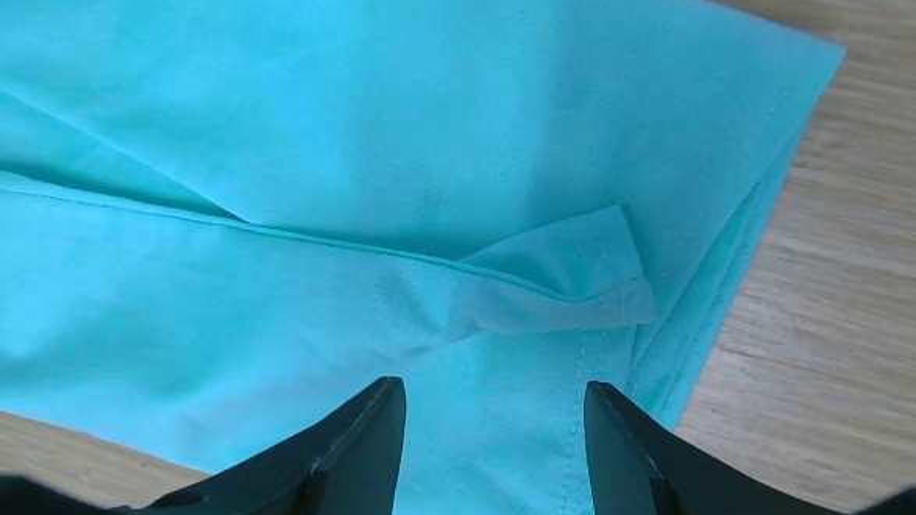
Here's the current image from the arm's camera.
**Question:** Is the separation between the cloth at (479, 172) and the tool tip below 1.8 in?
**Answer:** no

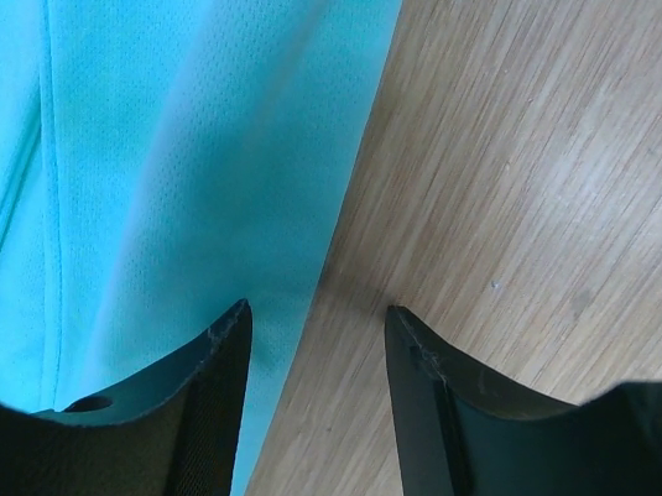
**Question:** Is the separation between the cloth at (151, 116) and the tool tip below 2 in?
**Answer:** no

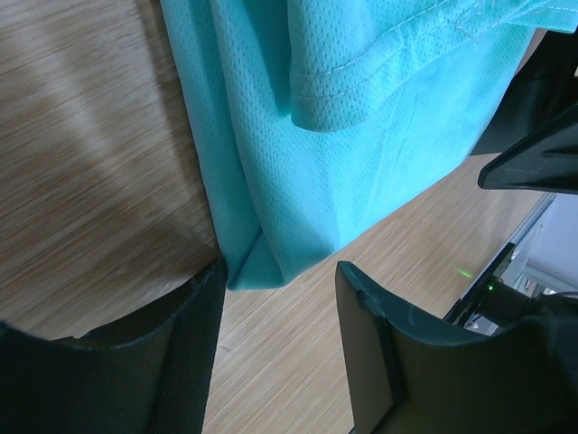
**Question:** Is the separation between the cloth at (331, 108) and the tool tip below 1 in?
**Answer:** no

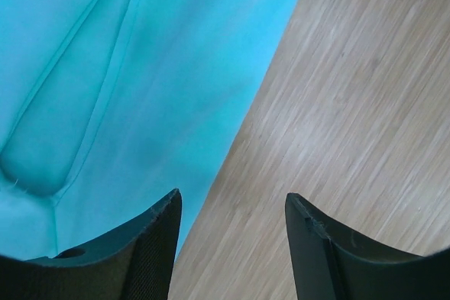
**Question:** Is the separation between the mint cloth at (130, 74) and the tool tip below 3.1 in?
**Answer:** no

